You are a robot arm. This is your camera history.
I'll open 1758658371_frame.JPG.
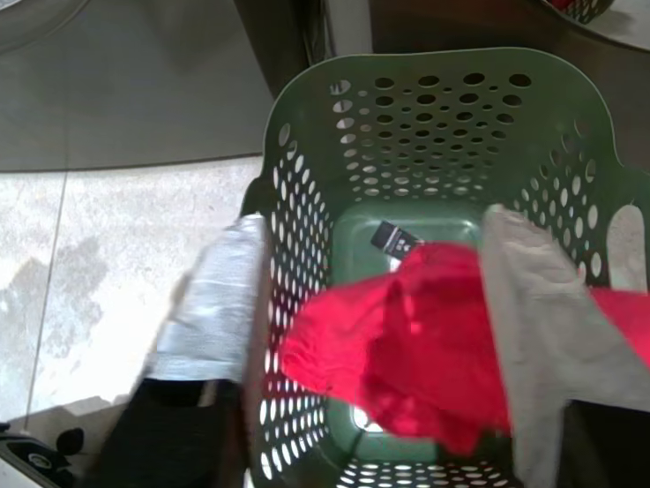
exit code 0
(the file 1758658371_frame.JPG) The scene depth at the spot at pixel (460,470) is 592 millimetres.
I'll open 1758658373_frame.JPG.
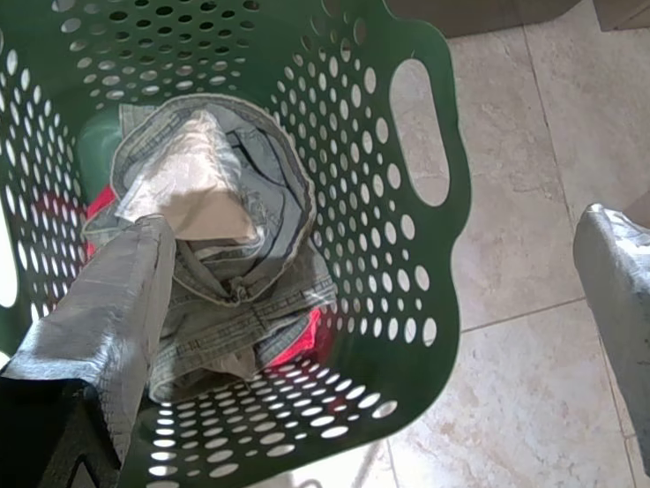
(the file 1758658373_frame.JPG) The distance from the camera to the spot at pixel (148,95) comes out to 568 millimetres.
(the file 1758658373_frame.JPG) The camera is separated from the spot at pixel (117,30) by 469 millimetres.
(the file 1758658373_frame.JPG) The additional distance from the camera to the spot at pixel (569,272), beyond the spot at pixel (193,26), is 265 millimetres.
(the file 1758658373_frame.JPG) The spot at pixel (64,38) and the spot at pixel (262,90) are 197 millimetres apart.
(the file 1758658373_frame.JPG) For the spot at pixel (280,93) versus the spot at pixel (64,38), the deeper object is the spot at pixel (280,93).
